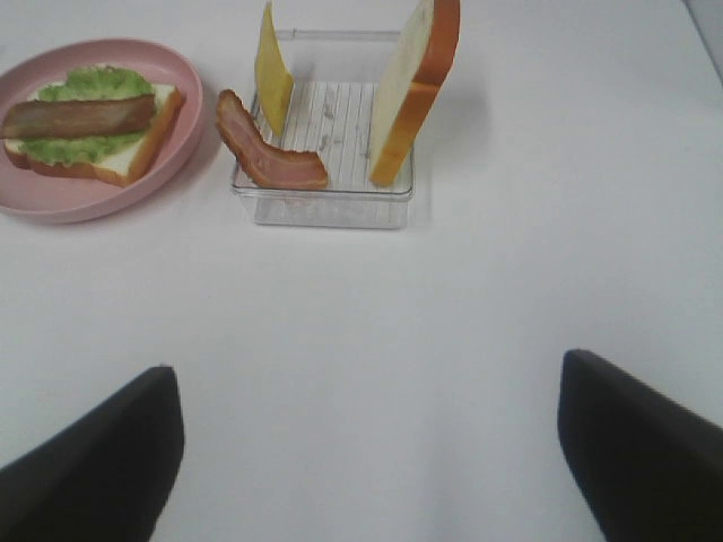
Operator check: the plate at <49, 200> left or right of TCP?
left
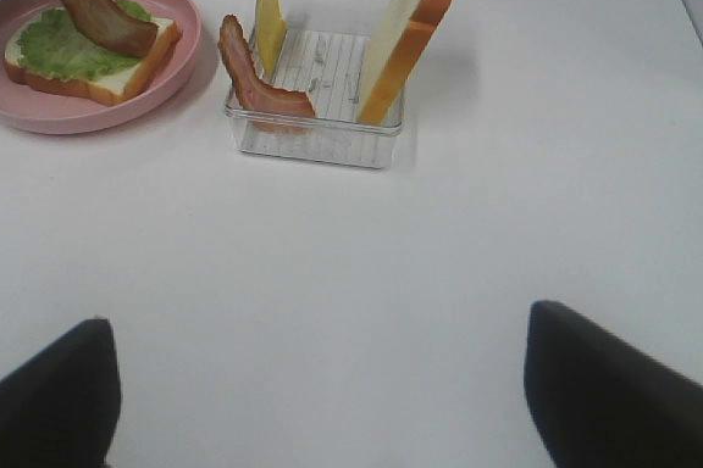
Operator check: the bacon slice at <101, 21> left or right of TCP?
left
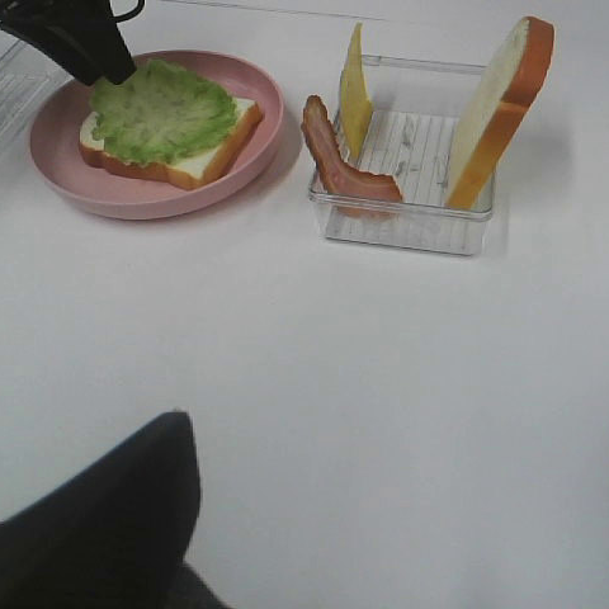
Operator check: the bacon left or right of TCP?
left
